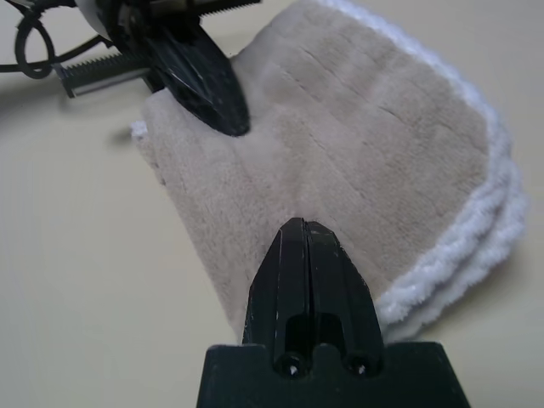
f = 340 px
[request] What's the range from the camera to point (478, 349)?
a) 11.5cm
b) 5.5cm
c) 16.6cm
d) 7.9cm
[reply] a
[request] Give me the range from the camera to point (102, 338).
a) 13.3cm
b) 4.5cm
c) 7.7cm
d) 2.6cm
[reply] a
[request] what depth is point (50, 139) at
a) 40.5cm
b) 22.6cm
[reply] b
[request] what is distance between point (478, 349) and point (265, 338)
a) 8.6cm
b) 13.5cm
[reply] a
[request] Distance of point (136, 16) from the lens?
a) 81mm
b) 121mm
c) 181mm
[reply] c
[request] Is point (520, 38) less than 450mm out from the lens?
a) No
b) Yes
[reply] b
